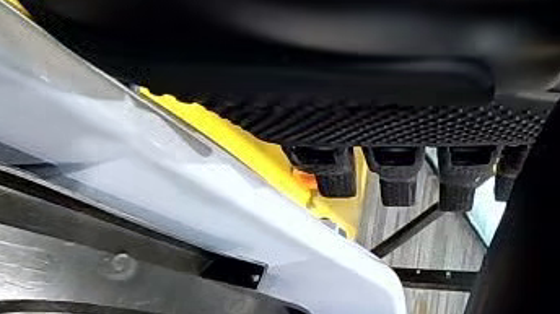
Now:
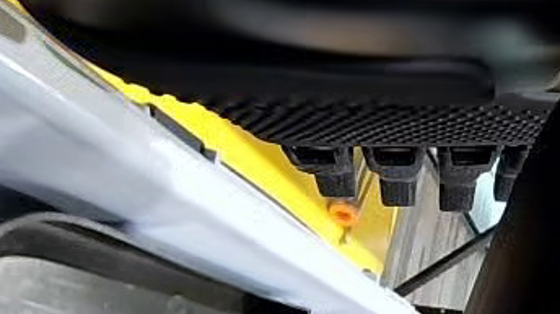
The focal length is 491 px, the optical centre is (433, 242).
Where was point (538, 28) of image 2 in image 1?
on the gripper
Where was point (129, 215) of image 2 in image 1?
[54, 166]
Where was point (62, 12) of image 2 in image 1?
on the gripper
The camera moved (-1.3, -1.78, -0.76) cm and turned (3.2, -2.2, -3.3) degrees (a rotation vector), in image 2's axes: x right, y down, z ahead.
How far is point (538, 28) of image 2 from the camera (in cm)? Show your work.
In image 1: it moves with the camera, so can't triangulate
Depth by eye ≈ 5.2 cm
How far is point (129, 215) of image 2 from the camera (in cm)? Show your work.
In image 1: (54, 166)
Lens distortion: small
Corrected for the turn = (54, 166) rotated by (-3.2, 2.2, 3.3) degrees = (90, 175)
Parallax in y = 175 - 215 = -40 px
Pixels from centre = 175 - 242 = -67 px
Depth = (focal length · move down - pixels from centre · move ahead) / parallax = (491 · (-1.78) - (-67) · (-0.76)) / (-40) = (-873.98 - 50.92) / (-40) = -924.9 / (-40) = 23.1 cm
